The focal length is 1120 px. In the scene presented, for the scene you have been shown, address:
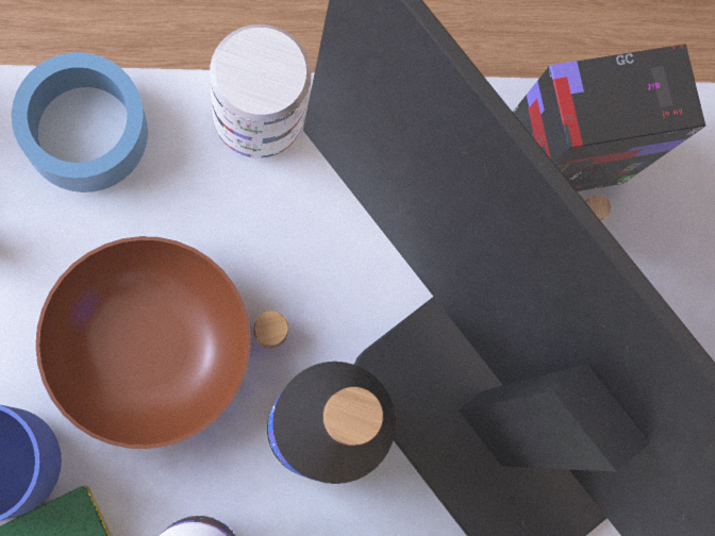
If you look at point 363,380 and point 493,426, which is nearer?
point 363,380

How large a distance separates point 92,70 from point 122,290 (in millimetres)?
173

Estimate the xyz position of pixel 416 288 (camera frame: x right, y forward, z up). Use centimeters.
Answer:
(4.8, 91.0, -1.7)

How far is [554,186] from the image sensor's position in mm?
511

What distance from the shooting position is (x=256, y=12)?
70.85 inches

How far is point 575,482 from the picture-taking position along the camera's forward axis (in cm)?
88.8

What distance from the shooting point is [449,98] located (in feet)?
1.797

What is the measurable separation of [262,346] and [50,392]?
6.57 inches

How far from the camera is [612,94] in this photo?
77.4 centimetres

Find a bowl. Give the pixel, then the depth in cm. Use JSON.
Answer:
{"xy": [143, 342], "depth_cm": 87.6}

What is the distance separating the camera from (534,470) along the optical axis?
0.886m

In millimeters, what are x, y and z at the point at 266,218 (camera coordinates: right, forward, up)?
(-74, 907, 40)

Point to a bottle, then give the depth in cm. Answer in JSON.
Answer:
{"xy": [337, 420], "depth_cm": 58.7}

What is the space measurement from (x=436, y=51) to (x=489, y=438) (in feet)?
1.337

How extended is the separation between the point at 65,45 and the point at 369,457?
49.80 inches

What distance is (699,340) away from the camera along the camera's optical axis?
92.8 cm

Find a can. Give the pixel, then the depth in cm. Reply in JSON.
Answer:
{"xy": [260, 89], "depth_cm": 81.0}

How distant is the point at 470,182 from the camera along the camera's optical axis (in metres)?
0.601
